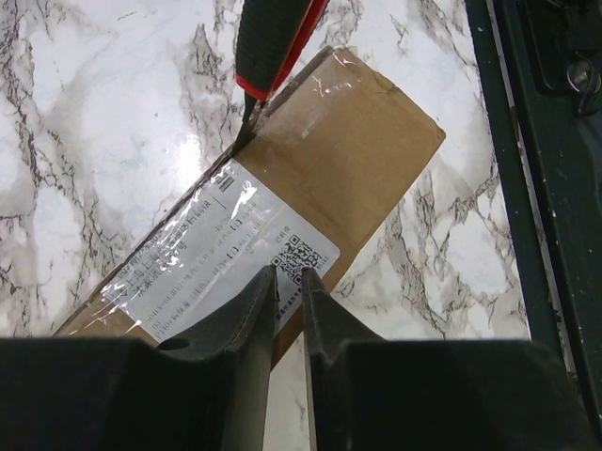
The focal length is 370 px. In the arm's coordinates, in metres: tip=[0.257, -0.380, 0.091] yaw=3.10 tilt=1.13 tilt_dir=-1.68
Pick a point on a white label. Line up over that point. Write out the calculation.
White label: pixel (235, 227)
Going straight down, the gripper lands at: (287, 277)
Error right in the image ≈ -0.022 m
Error up in the image ≈ 0.020 m
Image right, in the arm's axes = (cos(yaw), sin(yaw)) = (cos(3.10), sin(3.10)) = (-0.999, 0.042)
Image up, in the arm's axes = (-sin(yaw), cos(yaw)) = (-0.042, -0.999)
Move = error right × image right + error up × image up = -0.022 × (-0.999, 0.042) + 0.020 × (-0.042, -0.999) = (0.021, -0.021) m
Target = tip + move = (0.257, -0.380) + (0.021, -0.021) = (0.278, -0.401) m
Length of the move = √(0.021² + (-0.021)²) = 0.030 m
Lined up to begin with (within 0.02 m)? 0.030 ≥ 0.02, so no
